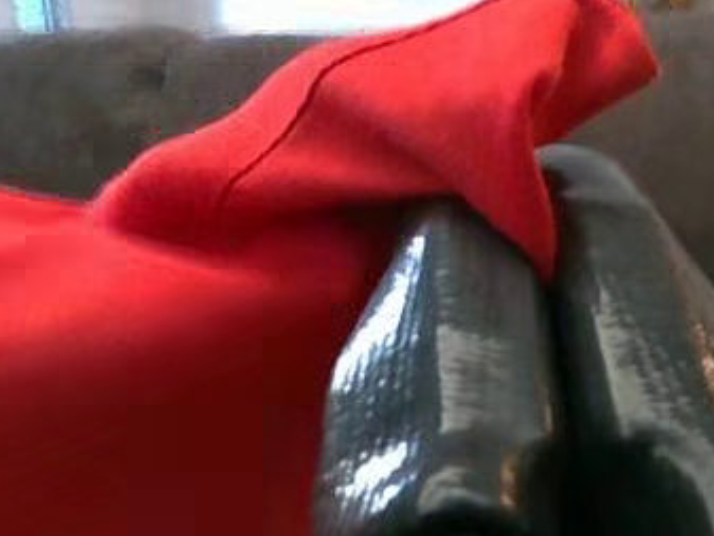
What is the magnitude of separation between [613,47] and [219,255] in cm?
4.4

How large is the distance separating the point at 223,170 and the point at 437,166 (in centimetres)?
2.4

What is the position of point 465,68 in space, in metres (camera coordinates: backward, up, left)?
(-0.074, 0.017, -0.009)

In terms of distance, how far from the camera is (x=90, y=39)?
86.0 cm

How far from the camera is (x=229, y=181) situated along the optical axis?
8.5cm

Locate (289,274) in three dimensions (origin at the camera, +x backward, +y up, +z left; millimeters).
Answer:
(-86, -1, 7)

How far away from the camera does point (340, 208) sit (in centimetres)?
8.4

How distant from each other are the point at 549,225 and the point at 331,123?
0.080 ft

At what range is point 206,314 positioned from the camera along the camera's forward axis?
0.086 metres

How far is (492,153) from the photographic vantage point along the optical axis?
69mm

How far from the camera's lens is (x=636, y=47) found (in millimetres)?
79

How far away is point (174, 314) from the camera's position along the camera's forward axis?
0.085m

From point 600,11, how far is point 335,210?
0.031 meters

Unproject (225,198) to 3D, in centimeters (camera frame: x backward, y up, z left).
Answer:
(-8.5, 0.7, 1.3)

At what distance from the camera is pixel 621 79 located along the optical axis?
3.13 inches

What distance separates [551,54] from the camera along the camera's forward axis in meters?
0.072
